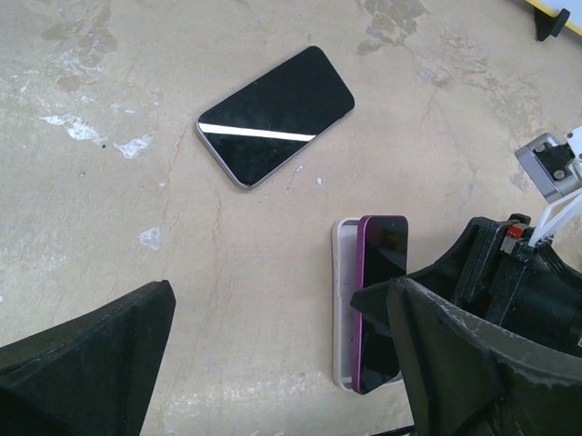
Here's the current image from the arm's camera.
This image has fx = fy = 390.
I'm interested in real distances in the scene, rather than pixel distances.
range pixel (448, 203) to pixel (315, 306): 187mm
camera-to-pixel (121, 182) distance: 290mm
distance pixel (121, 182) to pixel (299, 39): 205mm
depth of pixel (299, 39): 361mm
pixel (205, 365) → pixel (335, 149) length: 216mm
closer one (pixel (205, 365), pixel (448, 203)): pixel (205, 365)
